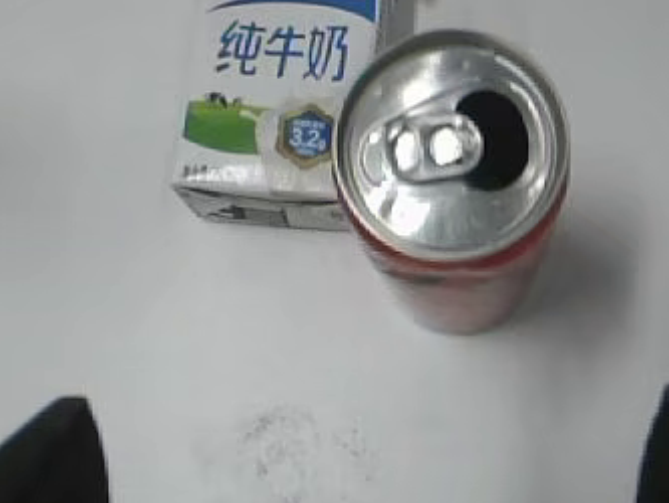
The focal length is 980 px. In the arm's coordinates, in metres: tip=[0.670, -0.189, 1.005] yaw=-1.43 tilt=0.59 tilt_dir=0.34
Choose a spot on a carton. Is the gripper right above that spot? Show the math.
Carton: at (282, 73)
Where the gripper would land: (453, 437)
Gap right in the picture ≈ -0.053 m
Gap up in the picture ≈ 0.123 m
Picture right, in the arm's axes = (cos(yaw), sin(yaw)) = (cos(-1.43), sin(-1.43)) = (0.140, -0.990)
Picture up, in the arm's axes = (-sin(yaw), cos(yaw)) = (0.990, 0.140)
Move = gap right · picture right + gap up · picture up = -0.053 · (0.140, -0.990) + 0.123 · (0.990, 0.140) = (0.114, 0.070) m
New position = tip + move = (0.670, -0.189) + (0.114, 0.070) = (0.784, -0.119) m
Length of the move = √(0.114² + 0.070²) = 0.134 m
Lined up (within 0.02 m)? 0.134 ≥ 0.02, so no
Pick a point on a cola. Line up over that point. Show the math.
Cola: at (457, 163)
Where the gripper would land: (453, 437)
Gap right in the picture ≈ 0.008 m
Gap up in the picture ≈ 0.063 m
Picture right, in the arm's axes = (cos(yaw), sin(yaw)) = (cos(-1.43), sin(-1.43)) = (0.140, -0.990)
Picture up, in the arm's axes = (-sin(yaw), cos(yaw)) = (0.990, 0.140)
Move = gap right · picture right + gap up · picture up = 0.008 · (0.140, -0.990) + 0.063 · (0.990, 0.140) = (0.063, 0.001) m
New position = tip + move = (0.670, -0.189) + (0.063, 0.001) = (0.733, -0.188) m
Length of the move = √(0.063² + 0.001²) = 0.063 m
Lined up already (within 0.02 m)? 0.063 ≥ 0.02, so no
